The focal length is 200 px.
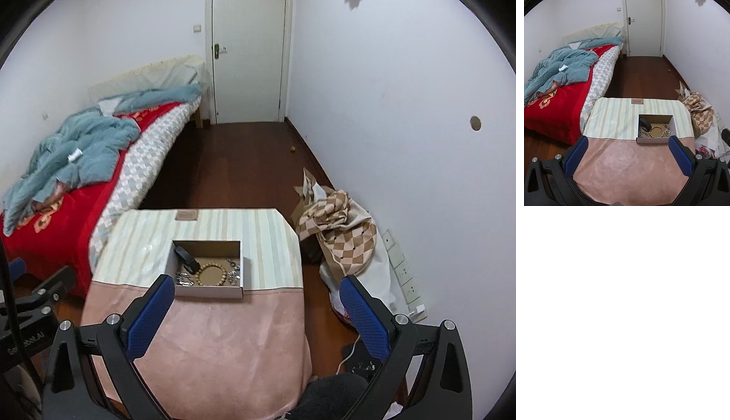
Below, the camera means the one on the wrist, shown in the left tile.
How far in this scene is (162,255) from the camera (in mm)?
506

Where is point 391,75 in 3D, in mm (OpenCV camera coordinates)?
(589, -630, 546)

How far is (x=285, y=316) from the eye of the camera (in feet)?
1.359

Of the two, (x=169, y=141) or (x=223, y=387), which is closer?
(x=223, y=387)

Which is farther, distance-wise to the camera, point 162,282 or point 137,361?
point 137,361

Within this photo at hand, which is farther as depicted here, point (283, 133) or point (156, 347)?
point (283, 133)

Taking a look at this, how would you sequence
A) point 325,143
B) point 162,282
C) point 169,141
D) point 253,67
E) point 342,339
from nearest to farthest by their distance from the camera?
1. point 162,282
2. point 342,339
3. point 169,141
4. point 325,143
5. point 253,67

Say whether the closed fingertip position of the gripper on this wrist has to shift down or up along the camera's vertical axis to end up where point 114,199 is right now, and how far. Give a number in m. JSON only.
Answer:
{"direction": "up", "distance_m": 0.112}

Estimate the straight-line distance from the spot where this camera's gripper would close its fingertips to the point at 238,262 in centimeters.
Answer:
38.7

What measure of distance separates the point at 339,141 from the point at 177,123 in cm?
111.9

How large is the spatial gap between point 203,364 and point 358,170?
111.6cm

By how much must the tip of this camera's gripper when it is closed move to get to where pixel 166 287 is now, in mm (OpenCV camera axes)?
(-52, 2, -30)

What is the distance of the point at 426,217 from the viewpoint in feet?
1.754

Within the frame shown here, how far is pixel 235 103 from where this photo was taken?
6.949 feet

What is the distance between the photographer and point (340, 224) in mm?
859

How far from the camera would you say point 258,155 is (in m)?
1.750

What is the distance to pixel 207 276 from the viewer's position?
0.476 meters

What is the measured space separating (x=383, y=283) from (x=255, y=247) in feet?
1.958

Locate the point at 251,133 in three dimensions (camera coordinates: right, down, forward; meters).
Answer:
(-0.060, -0.945, 2.070)

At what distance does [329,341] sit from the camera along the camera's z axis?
28.68 inches

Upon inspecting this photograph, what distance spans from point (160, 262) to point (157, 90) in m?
2.103

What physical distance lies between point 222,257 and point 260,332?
214 millimetres

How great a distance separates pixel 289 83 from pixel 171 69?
1.369m

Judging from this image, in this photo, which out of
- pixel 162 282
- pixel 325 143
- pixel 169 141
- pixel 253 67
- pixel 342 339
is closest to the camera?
pixel 162 282

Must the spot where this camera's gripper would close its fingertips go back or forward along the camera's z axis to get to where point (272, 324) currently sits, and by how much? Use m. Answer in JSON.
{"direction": "forward", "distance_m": 0.272}

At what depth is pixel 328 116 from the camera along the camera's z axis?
123.8 centimetres

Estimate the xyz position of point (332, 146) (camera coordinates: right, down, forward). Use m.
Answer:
(0.533, -0.519, 1.273)
